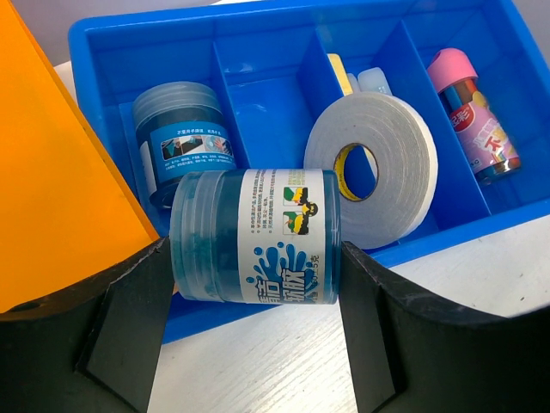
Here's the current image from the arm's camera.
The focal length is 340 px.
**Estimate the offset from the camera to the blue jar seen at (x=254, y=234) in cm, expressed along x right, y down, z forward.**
(-0.5, 1.0, 13.1)

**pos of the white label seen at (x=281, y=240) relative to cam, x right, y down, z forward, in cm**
(0.5, 1.2, 13.0)

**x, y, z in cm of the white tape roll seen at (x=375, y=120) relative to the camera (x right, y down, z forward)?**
(7.0, -5.8, 21.9)

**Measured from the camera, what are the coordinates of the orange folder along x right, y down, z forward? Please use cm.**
(-9.3, 0.3, 15.8)

